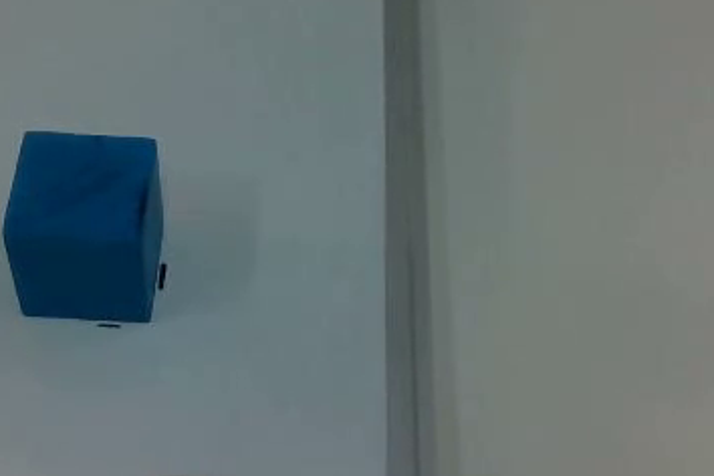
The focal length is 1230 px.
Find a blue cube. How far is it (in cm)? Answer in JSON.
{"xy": [81, 220], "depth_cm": 42.8}
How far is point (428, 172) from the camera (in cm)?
51.6
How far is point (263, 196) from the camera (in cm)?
50.3
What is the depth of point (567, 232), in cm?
49.5
